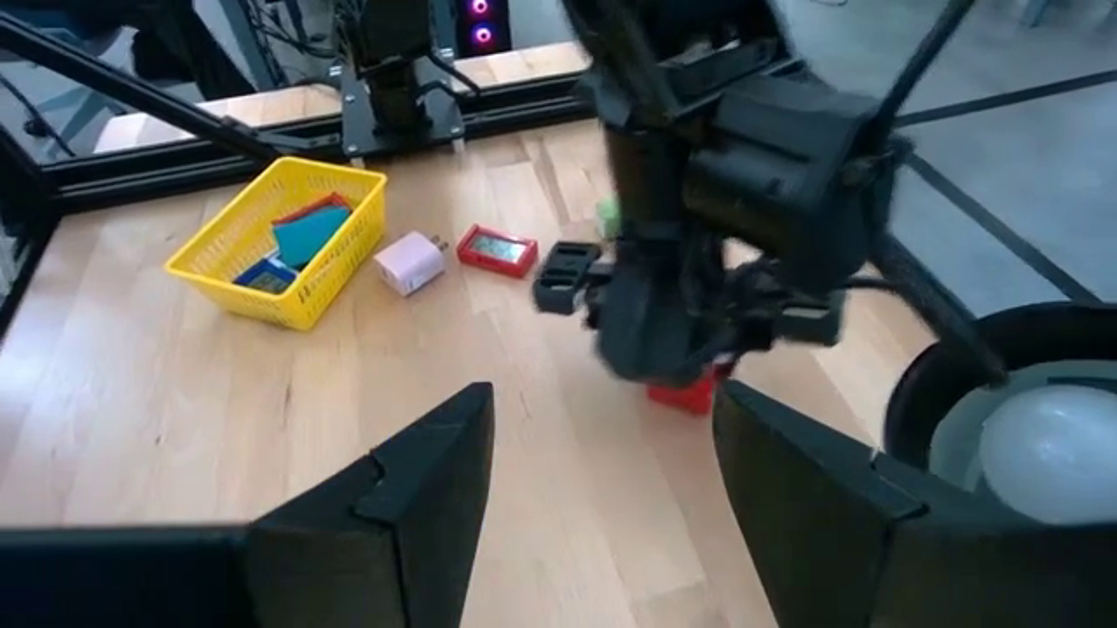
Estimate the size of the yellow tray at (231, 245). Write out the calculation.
Physical size ≈ 15.4 cm
Edges: (227, 309), (339, 166)
Size in pixels = √((339 − 227)² + (309 − 166)²) = 182 px
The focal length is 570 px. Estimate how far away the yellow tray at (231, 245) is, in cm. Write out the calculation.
Distance from the camera = focal length × physical size / size in pixels = 570 × 15.4 / 182 = 48.2 cm
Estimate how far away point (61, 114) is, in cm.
194.5
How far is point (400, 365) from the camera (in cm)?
42.7
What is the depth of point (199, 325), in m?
0.460
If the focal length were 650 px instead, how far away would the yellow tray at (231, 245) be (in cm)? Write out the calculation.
Distance from the camera = focal length × physical size / size in pixels = 650 × 15.4 / 182 = 55.0 cm
